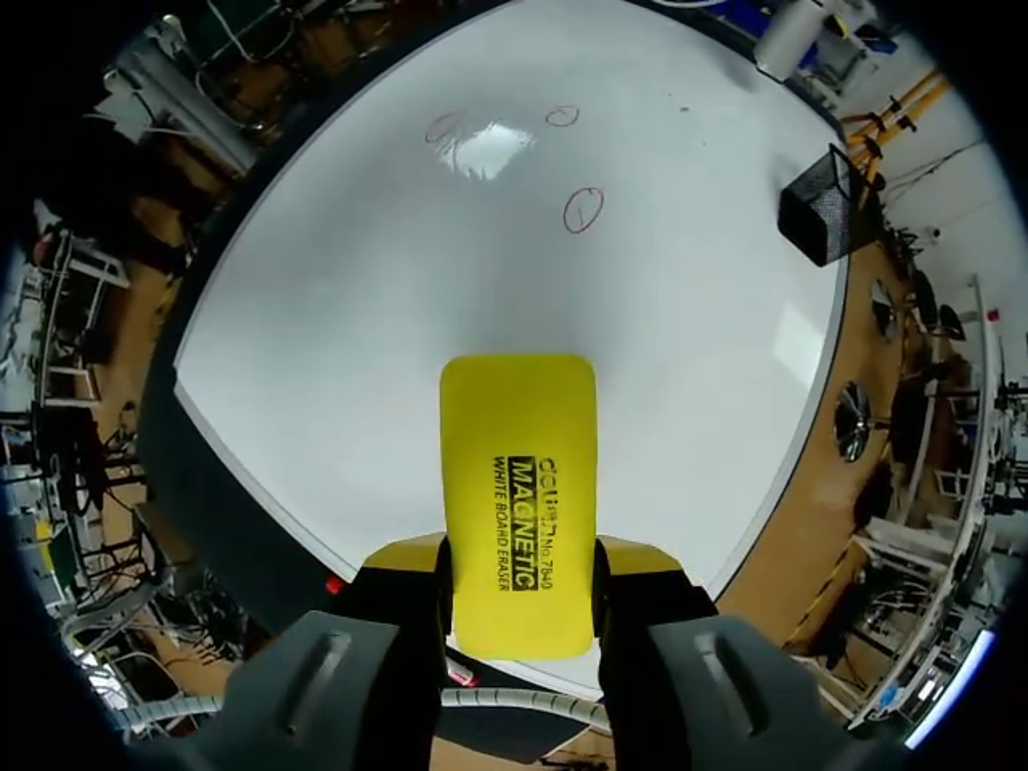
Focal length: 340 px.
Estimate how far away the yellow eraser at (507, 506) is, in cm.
9.7
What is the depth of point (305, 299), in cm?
23.1
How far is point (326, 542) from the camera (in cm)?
22.3
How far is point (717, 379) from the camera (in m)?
0.23
